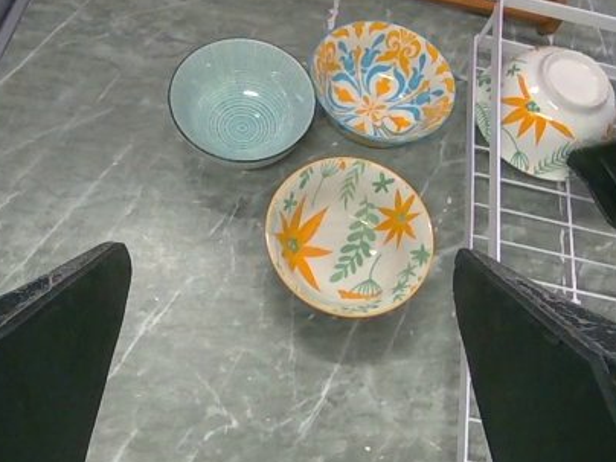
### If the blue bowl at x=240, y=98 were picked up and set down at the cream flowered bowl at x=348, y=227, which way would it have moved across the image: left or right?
Right.

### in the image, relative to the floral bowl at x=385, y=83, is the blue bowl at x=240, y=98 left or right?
Left.

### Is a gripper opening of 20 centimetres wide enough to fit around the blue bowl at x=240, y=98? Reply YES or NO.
YES.

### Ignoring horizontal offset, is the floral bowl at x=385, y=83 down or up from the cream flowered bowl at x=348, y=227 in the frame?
Up.

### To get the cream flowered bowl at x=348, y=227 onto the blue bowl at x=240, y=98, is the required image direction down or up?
Up.

